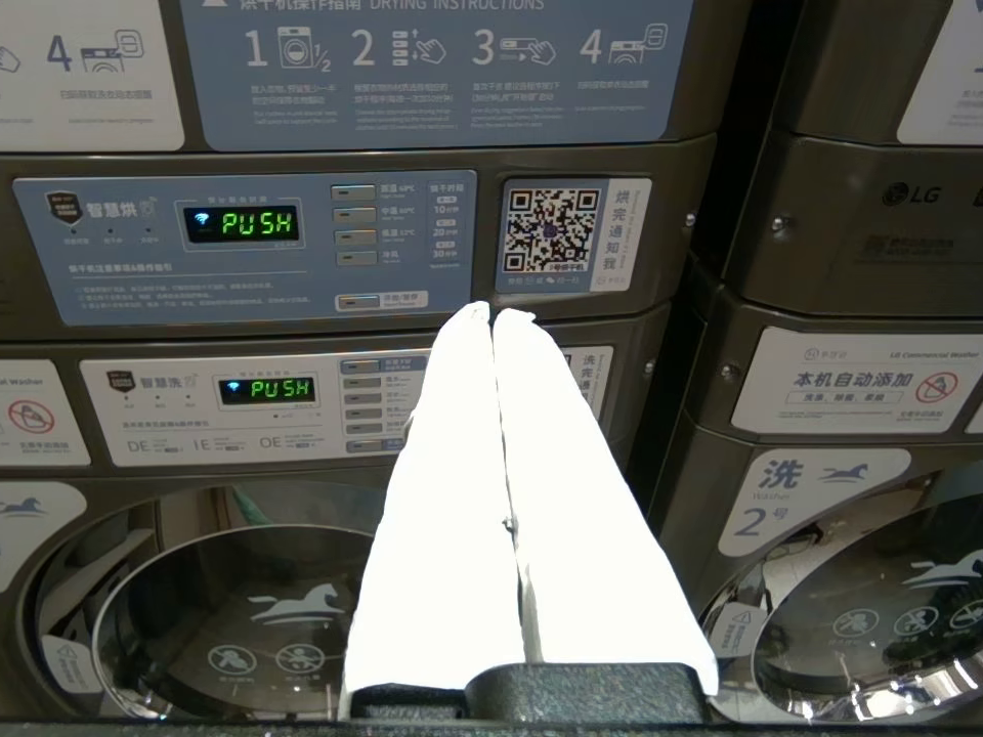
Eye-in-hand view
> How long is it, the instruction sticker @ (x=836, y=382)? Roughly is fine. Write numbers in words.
nineteen centimetres
